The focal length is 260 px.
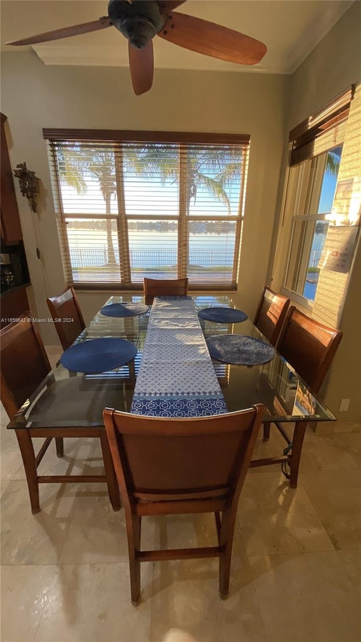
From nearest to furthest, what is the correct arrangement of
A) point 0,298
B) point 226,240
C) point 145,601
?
point 145,601 → point 0,298 → point 226,240

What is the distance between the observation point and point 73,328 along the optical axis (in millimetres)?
1838

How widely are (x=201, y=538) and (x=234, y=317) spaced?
4.09 ft

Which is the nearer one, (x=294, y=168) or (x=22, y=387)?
(x=22, y=387)

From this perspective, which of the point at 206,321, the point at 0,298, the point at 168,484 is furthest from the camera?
the point at 0,298

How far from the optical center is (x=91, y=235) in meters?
2.74

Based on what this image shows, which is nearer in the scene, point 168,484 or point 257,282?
point 168,484

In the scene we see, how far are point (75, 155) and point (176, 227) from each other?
3.81 ft

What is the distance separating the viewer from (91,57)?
2.19m

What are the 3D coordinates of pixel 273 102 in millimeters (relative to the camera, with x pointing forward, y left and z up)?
(2363, -846, 1982)

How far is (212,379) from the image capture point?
1094 millimetres

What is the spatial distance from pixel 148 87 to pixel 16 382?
1769 millimetres

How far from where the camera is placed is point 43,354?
1433 millimetres

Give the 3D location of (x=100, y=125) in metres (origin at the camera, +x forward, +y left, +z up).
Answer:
(2.38, 0.73, 1.78)

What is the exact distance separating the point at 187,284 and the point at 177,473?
1886mm

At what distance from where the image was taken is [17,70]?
7.39 ft

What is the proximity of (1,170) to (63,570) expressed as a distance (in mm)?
2947

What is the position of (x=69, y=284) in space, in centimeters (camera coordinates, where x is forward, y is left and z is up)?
(282, 121, 39)

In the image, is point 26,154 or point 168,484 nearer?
point 168,484

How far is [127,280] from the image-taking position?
113 inches

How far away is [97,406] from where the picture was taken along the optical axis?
3.59 ft

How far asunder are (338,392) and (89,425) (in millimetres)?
1644

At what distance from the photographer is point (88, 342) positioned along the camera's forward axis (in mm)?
1452
